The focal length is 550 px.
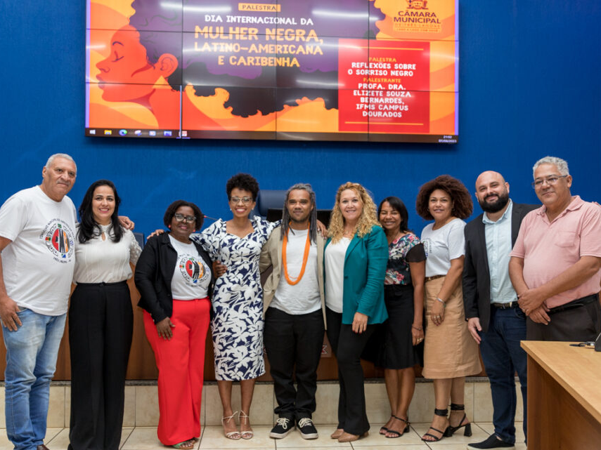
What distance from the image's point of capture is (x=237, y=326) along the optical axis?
10.7ft

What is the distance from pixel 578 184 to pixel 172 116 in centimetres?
449

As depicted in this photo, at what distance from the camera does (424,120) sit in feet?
19.2

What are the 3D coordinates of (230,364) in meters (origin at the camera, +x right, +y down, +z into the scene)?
(-0.42, 0.83, 3.29)

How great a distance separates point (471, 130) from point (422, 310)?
10.9ft

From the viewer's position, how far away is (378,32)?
19.0 feet

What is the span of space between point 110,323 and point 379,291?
1508 mm

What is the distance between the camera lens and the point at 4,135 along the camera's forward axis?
18.7 ft

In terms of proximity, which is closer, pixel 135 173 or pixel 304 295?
pixel 304 295

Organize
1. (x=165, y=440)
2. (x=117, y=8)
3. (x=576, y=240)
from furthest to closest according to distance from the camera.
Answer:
1. (x=117, y=8)
2. (x=165, y=440)
3. (x=576, y=240)

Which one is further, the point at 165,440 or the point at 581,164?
the point at 581,164

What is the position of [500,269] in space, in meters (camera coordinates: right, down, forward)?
(1.11, 0.25, 3.04)

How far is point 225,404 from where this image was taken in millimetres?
3395

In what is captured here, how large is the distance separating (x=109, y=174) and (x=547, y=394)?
15.6ft

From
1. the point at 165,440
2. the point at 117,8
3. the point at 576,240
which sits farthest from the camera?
the point at 117,8

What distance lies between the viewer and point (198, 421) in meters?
3.31

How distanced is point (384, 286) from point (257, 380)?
3.51ft

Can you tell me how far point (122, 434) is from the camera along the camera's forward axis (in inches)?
136

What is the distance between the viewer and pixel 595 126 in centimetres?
616

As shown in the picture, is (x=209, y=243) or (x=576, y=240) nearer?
(x=576, y=240)

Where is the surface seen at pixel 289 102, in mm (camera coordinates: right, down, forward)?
(-118, -1278, 5742)

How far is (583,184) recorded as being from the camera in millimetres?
6150

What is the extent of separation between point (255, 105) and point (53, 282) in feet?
11.2
